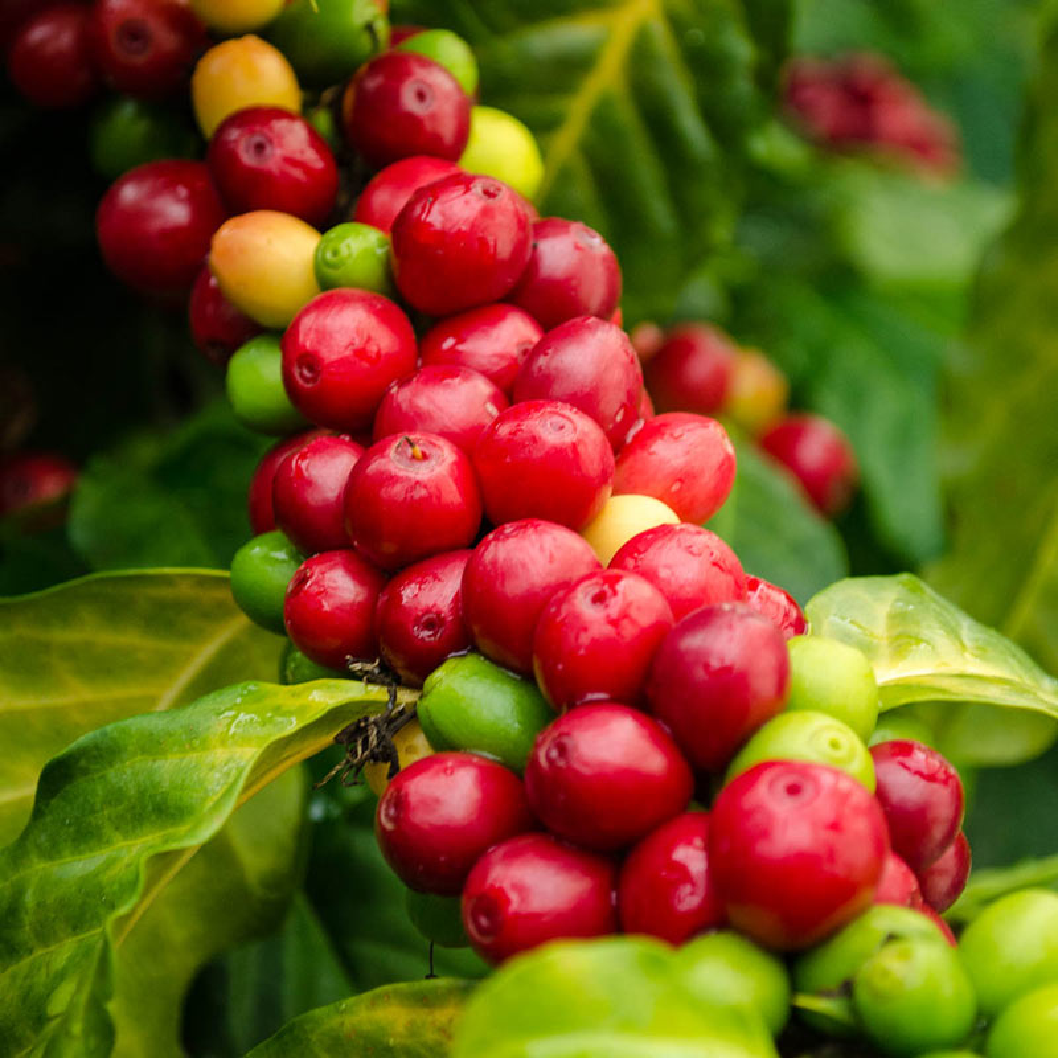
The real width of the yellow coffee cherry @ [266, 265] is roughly 0.012 metres.
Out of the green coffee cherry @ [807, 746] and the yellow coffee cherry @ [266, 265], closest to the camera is the green coffee cherry.
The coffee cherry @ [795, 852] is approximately 0.014 metres in width.
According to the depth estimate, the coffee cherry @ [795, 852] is 0.148 metres from the camera.
